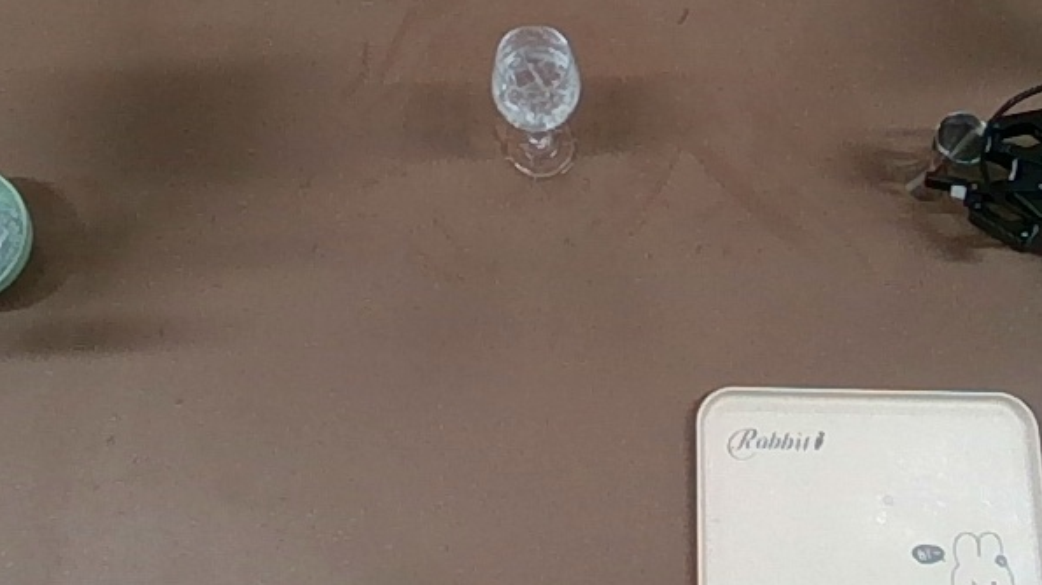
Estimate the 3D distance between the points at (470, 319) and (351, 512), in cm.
20.2
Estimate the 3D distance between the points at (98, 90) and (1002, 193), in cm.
88.5
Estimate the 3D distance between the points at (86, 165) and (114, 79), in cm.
9.7
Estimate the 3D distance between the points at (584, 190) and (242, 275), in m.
0.34
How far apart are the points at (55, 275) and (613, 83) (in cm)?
57.7
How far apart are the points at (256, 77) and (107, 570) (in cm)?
48.4
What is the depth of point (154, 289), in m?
1.10
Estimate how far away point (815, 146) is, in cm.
113.9
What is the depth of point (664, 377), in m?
1.06
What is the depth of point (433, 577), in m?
1.01
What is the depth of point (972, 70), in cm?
116.5
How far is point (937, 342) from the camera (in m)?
1.07
